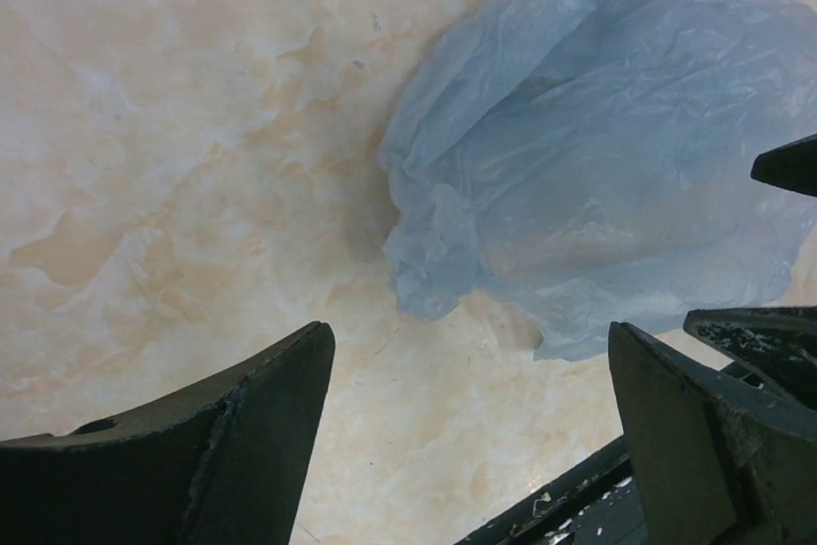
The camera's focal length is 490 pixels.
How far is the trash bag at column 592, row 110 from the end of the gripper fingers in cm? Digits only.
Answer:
17.2
